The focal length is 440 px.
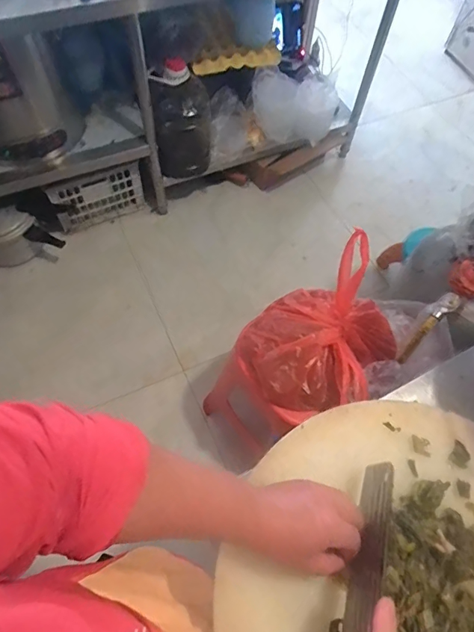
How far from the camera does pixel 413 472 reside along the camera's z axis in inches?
19.59

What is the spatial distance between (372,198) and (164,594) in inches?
76.76

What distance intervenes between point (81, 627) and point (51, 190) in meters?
1.525

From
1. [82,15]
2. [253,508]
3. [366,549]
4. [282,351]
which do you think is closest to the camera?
[253,508]

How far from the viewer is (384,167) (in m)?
2.040

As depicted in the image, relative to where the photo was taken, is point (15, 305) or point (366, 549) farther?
point (15, 305)

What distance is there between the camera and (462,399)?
58.3 cm

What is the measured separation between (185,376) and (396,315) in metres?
0.701

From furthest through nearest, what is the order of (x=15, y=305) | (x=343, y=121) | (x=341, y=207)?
(x=341, y=207) → (x=343, y=121) → (x=15, y=305)

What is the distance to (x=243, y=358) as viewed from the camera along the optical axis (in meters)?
0.918

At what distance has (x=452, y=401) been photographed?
583mm

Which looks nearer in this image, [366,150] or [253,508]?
[253,508]

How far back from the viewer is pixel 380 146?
6.753 ft

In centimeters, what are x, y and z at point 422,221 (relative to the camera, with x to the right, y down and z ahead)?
(85.6, -43.8, 202.3)

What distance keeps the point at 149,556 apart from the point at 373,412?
1.240ft

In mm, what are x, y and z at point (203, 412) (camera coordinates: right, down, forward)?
(-106, 309, 1396)

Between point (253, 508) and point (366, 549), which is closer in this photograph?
point (253, 508)

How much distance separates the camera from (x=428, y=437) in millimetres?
520

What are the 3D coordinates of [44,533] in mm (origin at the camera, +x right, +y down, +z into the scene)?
(-120, 136, 273)

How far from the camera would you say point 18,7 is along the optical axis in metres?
1.208

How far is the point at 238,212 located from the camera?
1.830 m

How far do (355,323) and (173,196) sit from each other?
46.73 inches

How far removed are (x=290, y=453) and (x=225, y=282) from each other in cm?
118.3
